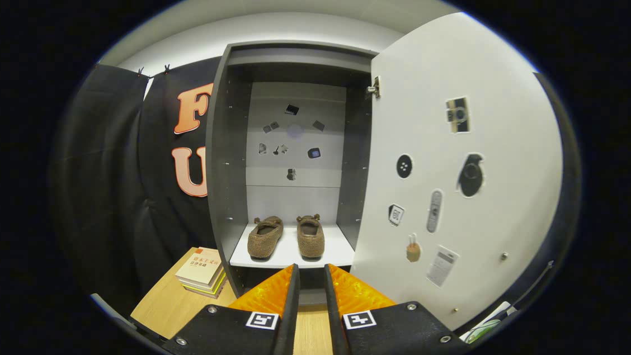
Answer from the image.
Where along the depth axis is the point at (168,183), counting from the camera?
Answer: Around 765mm
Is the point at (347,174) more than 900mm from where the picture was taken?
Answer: No
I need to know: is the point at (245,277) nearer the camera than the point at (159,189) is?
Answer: Yes
